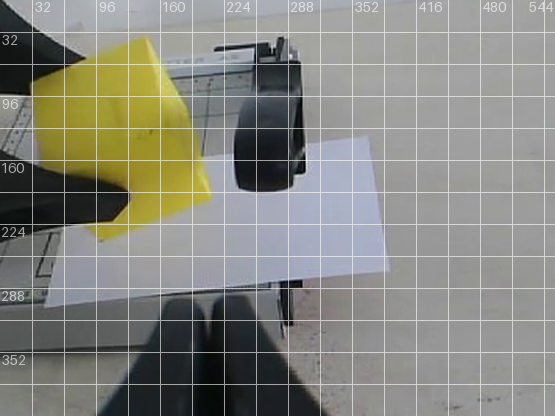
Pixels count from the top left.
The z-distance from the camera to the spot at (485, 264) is 410 mm.
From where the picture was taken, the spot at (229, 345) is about 100 mm away.
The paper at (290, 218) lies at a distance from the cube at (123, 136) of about 121 mm.
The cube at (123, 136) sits 299 mm from the camera.
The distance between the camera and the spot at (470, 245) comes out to 421 mm.
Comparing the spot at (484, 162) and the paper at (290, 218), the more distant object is the spot at (484, 162).
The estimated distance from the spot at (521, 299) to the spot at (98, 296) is 203 mm.
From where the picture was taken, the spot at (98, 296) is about 363 mm away.
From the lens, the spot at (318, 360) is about 372 mm away.
